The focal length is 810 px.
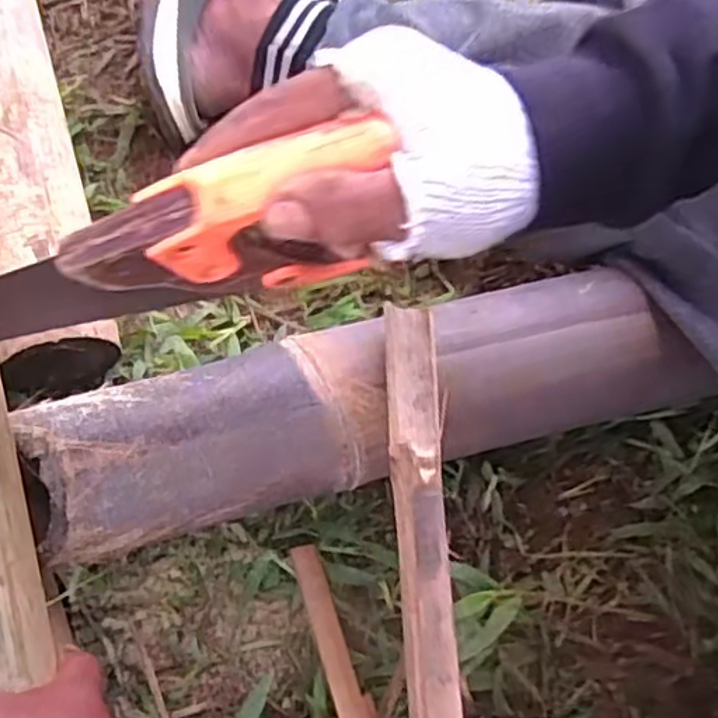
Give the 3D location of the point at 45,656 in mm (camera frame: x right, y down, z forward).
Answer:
(-155, 148, 367)

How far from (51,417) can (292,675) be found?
0.785 ft

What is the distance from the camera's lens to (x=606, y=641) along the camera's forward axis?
55.4 centimetres

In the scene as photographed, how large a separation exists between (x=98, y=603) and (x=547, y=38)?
0.465 meters

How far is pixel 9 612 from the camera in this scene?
360mm

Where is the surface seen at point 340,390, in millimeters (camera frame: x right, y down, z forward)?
(-15, 21, 467)

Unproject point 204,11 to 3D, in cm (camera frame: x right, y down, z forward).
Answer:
(-12.5, -26.1, 64.0)

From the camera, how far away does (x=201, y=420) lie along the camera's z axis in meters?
0.447

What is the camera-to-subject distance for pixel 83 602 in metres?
0.517

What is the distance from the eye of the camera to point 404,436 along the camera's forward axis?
0.466 m

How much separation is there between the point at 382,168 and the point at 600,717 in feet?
1.316

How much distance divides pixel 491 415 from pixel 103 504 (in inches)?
9.23

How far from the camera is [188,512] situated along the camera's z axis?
44.8 cm

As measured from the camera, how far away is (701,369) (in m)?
0.544

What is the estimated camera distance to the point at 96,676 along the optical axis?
37.0 centimetres

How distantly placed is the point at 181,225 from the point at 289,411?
0.165m

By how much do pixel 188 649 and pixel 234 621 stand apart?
37 mm

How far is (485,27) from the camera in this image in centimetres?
57.6
